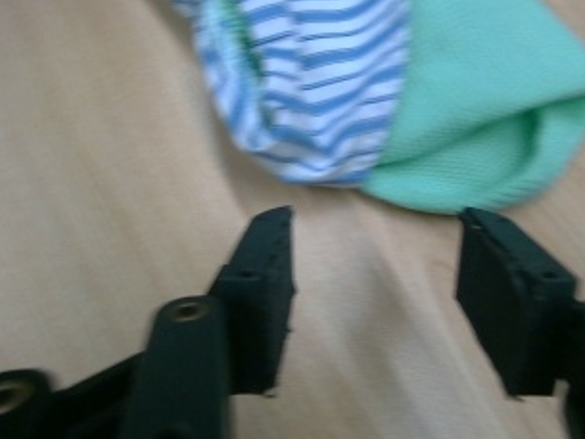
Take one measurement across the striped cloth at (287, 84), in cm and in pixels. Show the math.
Actual span ≈ 6.2 cm
Edge pixels: (208, 84), (401, 84)
Apparent span = 401 − 208 = 193 px
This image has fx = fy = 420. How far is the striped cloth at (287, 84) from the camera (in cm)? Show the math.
Distance = focal length × actual span / apparent span = 420 × 6.2 / 193 = 13.5 cm
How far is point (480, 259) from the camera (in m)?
0.09
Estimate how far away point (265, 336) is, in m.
0.07
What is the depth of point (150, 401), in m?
0.05
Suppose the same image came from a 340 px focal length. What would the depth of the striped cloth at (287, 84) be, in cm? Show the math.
Distance = focal length × actual span / apparent span = 340 × 6.2 / 193 = 10.9 cm
